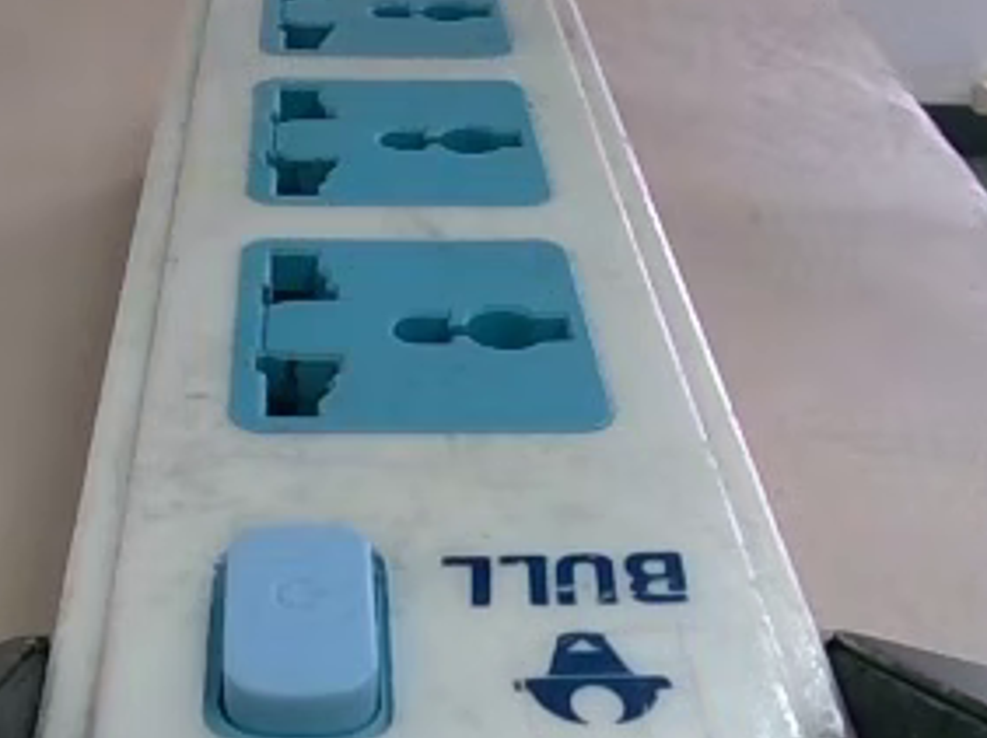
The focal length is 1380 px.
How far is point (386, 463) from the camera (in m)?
0.115
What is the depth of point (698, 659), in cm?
9.8
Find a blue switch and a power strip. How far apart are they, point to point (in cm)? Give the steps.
Blue switch: at (299, 631), depth: about 9.6 cm
Power strip: at (425, 505), depth: about 11.1 cm
Offset across the image: about 1.4 cm
Depth offset = 11.1 - 9.6 = 1.5 cm
Total distance = sqrt(offset across the image^2 + depth offset^2) = sqrt(1.4^2 + 1.5^2) = 2.1 cm
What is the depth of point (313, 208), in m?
0.151
